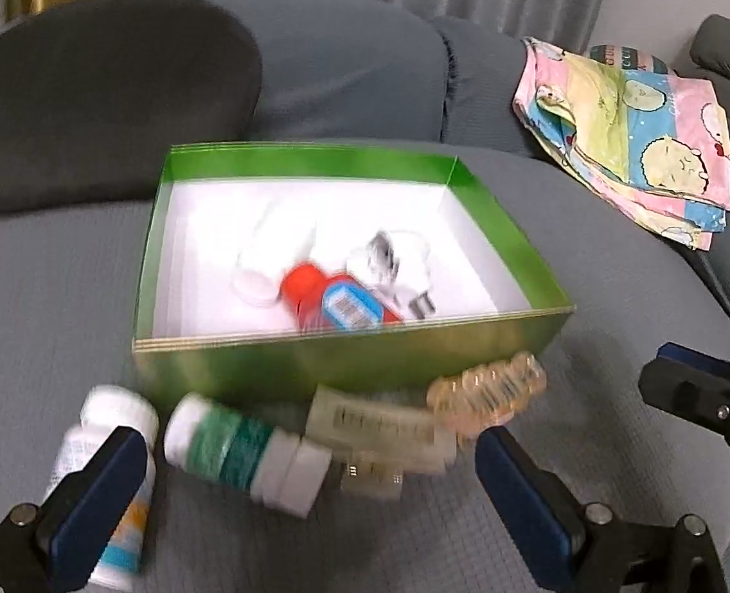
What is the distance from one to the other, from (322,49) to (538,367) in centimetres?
49.3

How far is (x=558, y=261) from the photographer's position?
422mm

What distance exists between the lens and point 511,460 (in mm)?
90

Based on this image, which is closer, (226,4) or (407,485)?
(407,485)

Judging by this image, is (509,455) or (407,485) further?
(407,485)

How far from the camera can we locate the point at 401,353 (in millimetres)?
216

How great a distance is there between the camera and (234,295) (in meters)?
0.28

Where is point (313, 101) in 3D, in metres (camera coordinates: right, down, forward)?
(-0.066, -0.281, 0.516)

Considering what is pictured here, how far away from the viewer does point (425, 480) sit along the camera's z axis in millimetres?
213

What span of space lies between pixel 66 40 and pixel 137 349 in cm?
38.8

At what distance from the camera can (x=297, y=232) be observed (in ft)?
0.95

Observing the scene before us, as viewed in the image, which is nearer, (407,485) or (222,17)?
(407,485)

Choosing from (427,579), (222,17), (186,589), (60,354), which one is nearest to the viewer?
(186,589)

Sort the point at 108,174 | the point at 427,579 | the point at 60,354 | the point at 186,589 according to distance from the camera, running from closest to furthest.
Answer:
the point at 186,589, the point at 427,579, the point at 60,354, the point at 108,174

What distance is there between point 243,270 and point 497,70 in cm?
59.5

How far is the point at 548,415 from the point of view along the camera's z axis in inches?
10.44

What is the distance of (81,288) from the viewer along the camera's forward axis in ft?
0.81

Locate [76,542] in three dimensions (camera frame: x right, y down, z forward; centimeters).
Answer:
(-5.7, 5.0, 5.2)

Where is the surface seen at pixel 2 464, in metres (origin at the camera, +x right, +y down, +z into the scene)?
(-0.211, 0.098, 0.141)

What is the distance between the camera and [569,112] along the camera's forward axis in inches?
23.07

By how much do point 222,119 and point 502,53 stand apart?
541mm

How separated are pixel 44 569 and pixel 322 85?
586mm
